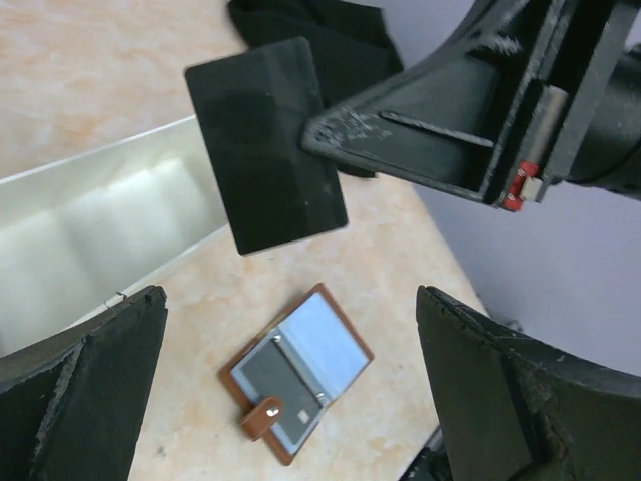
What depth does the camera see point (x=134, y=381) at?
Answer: Roughly 11.6 centimeters from the viewpoint.
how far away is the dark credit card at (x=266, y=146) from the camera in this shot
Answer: Looks like 18.3 centimeters.
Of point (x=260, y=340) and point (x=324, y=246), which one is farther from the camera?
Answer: Point (x=324, y=246) is further away.
